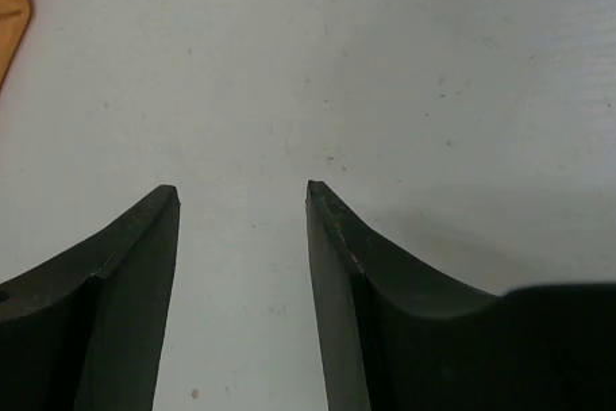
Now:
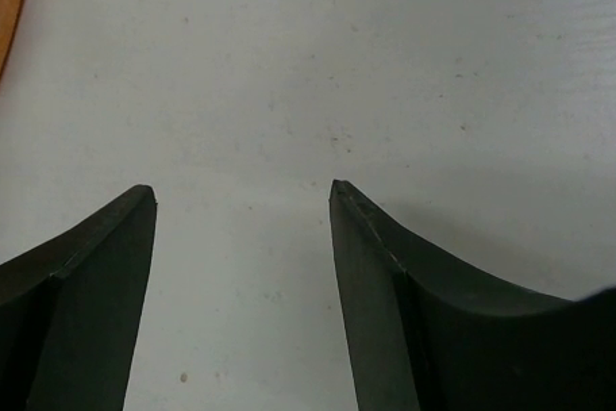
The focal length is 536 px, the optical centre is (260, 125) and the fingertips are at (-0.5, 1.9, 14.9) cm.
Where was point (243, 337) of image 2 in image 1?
[250, 352]
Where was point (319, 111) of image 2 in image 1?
[315, 132]
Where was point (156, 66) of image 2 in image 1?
[162, 95]
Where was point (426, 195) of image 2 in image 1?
[418, 208]
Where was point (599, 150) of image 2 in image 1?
[572, 161]
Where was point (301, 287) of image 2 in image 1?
[304, 300]
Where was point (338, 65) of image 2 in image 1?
[331, 88]
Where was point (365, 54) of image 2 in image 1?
[356, 78]
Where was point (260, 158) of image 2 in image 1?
[261, 179]
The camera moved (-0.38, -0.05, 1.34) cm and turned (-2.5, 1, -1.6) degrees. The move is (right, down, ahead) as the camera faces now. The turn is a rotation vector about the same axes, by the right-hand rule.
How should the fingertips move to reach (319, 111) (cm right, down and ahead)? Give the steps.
In image 1: (315, 132)
Lens distortion: small
Without the rotation = (315, 132) rotated by (2.5, -1, 1.6) degrees = (306, 110)
Disparity in x = 306 − 319 = -13 px
Pixels from centre = 306 − 260 = 46 px
Depth = (focal length × move right − pixels from centre × move ahead) / disparity = (536 × (-0.38) − 46 × 1.34) / (-13) = (-203.68 − 61.64) / (-13) = -265.32 / (-13) = 20.4 cm
Right of the camera = (x − centre x) × depth / focal length = (319 − 260) × 20.4 / 536 = 2.2 cm
Down from the camera = (y − centre y) × depth / focal length = (111 − 125) × 20.4 / 536 = -0.5 cm
Offset = (right, down, depth) − fingertips = (2.2, -0.5, 20.4) − (-0.5, 1.9, 14.9) = (2.7, -2.4, 5.5) cm
Between the fingers? no
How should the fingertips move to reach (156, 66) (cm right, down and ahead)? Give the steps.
In image 1: (162, 95)
Lens distortion: small
Without the rotation = (162, 95) rotated by (2.5, -1, 1.6) degrees = (153, 68)
Disparity in x = 153 − 156 = -3 px, too small to triangulate
Estimated depth ≈ 27.6 cm
Right of the camera = (x − centre x) × depth / focal length = (156 − 260) × 27.6 / 536 = -5.4 cm
Down from the camera = (y − centre y) × depth / focal length = (66 − 125) × 27.6 / 536 = -3.0 cm
Offset = (right, down, depth) − fingertips = (-5.4, -3.0, 27.6) − (-0.5, 1.9, 14.9) = (-4.9, -4.9, 12.7) cm
Between the fingers? no
